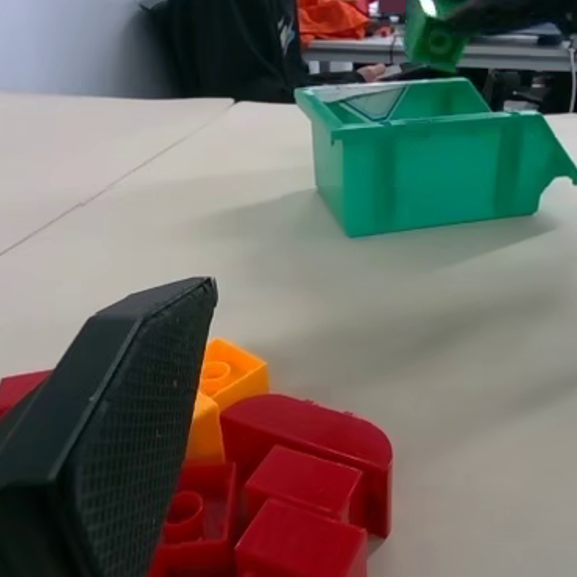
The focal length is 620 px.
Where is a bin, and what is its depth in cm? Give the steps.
Position in the image: (429, 175)
Opposite edges: (314, 164), (554, 134)
Size in pixels = sqrt((554 - 314)^2 + (164 - 134)^2) = 242 px
Real size: about 16.8 cm
Depth = focal length * real size / size in pixels = 620 * 16.8 / 242 = 43.0 cm
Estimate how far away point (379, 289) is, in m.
0.345
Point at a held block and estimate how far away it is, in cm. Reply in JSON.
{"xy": [432, 31], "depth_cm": 35.9}
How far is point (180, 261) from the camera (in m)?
0.371
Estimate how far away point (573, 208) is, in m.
0.462
